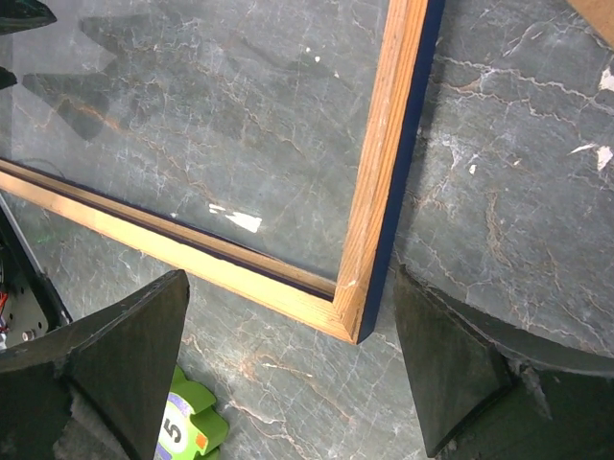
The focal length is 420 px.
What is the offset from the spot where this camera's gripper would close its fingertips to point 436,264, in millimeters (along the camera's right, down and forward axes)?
(61, -2, 29)

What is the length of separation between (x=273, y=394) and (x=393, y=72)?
177 mm

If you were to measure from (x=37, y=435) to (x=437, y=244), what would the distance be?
0.15 m

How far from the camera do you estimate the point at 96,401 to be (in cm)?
7.9

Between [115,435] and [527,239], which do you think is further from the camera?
[527,239]

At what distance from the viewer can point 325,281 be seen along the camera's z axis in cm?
20.6

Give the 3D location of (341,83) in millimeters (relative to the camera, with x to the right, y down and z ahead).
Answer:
(16, -68, 194)

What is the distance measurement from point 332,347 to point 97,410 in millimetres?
143

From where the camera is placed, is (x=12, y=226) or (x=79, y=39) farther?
(x=12, y=226)

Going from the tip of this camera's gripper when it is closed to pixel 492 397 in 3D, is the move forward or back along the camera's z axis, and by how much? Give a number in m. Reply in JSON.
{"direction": "back", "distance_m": 0.073}

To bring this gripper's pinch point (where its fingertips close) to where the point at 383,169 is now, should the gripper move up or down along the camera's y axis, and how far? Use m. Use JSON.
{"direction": "up", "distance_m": 0.042}

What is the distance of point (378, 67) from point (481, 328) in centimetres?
11.6

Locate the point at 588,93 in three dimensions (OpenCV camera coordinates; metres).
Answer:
(0.097, -0.047, 0.145)

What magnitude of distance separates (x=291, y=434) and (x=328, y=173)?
144 millimetres

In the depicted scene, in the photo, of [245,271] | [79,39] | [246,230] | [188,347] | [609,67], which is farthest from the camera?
[79,39]

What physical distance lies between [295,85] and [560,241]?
0.444 feet

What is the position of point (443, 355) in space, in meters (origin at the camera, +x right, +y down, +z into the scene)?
(0.033, 0.030, 0.100)

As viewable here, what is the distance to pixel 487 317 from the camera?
9.9 cm

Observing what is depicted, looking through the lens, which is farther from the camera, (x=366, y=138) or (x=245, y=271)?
(x=245, y=271)

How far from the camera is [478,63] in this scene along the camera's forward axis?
16.2cm

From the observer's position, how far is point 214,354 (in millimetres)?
255

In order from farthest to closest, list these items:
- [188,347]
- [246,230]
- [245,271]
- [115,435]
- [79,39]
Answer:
[79,39] > [188,347] > [246,230] > [245,271] > [115,435]

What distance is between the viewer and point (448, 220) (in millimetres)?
174

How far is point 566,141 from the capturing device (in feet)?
0.49

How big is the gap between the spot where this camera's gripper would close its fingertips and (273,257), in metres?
0.07

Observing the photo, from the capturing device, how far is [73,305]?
1.119 feet

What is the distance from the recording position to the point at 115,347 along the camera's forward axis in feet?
0.29
